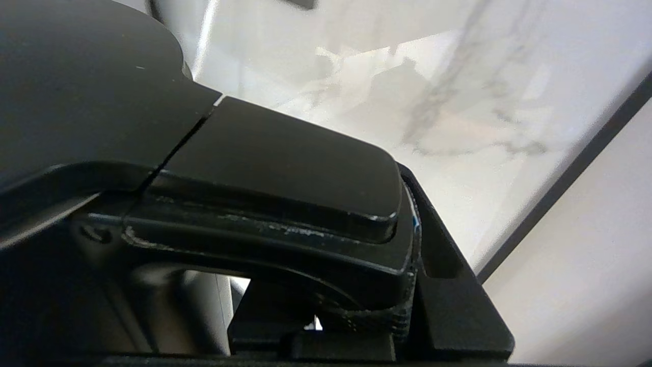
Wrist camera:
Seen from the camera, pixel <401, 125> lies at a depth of 36.0 cm.
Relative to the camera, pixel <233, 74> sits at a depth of 48.5 cm.
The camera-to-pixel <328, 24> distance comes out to 35.9 cm.
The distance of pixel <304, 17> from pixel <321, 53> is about 4.4 cm.
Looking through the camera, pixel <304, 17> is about 37.2 cm away.
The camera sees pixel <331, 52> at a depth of 37.1 cm.
